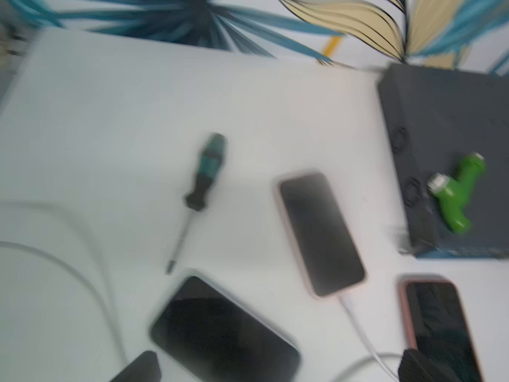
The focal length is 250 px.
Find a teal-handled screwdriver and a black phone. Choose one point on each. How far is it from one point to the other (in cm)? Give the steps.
Teal-handled screwdriver: pixel (213, 152), depth ~ 30.5 cm
Black phone: pixel (433, 316), depth ~ 29.0 cm
Gap across the image ~ 31.7 cm
Depth gap = 30.5 - 29.0 = 1.5 cm
Straight-line distance = sqrt(gap across the image**2 + depth gap**2) = sqrt(31.7**2 + 1.5**2) = 31.7 cm
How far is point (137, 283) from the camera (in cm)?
26.5
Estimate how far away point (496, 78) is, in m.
0.416
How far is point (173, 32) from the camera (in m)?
0.403
